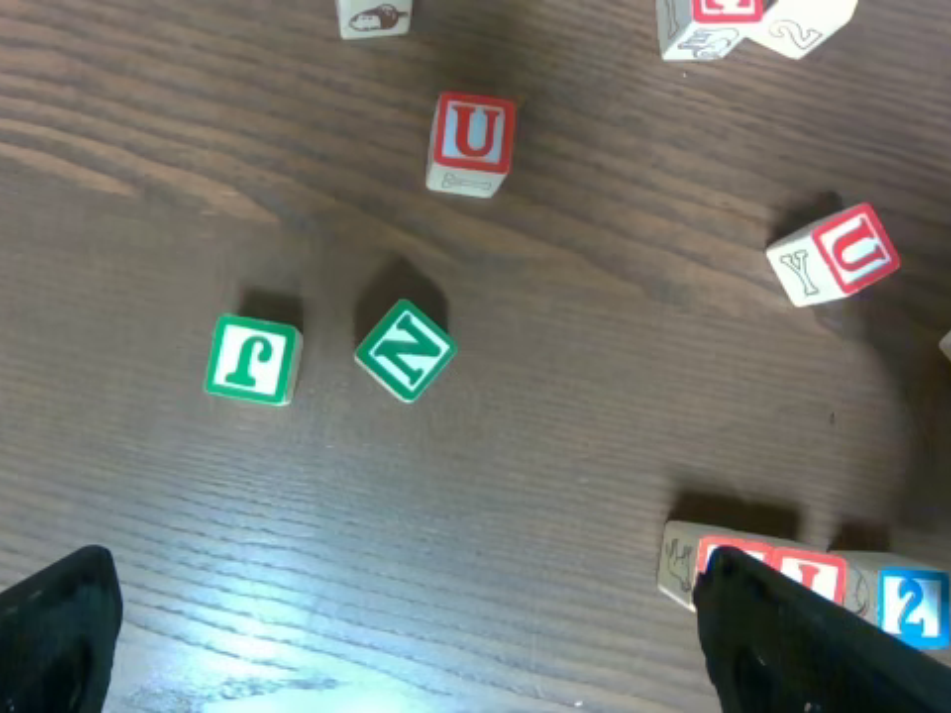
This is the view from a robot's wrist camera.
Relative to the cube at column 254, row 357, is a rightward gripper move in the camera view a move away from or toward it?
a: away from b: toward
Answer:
a
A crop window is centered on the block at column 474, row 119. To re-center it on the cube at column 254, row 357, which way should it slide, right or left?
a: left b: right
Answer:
a
